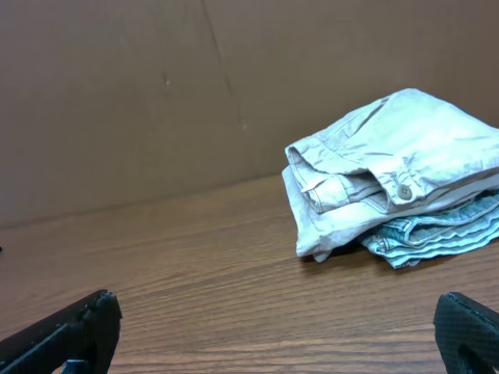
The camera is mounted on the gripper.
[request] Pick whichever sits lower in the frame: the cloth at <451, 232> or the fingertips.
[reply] the fingertips
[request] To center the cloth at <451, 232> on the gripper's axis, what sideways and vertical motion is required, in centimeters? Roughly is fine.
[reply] 18 cm right / 12 cm down
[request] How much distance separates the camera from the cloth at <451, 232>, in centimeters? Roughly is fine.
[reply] about 35 cm
